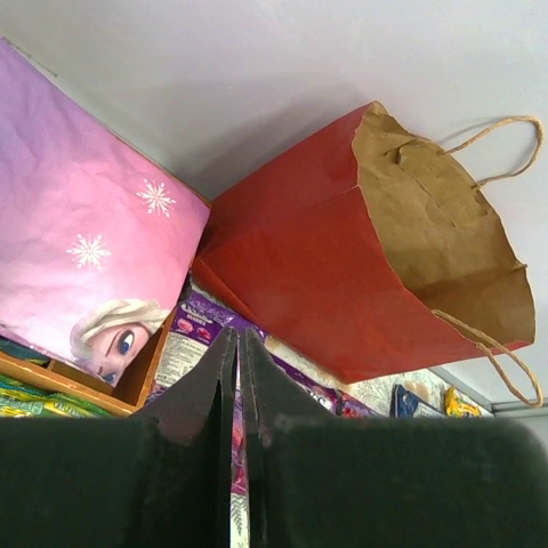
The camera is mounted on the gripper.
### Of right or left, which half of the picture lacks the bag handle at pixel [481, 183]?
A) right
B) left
B) left

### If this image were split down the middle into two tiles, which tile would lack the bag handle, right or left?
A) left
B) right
A) left

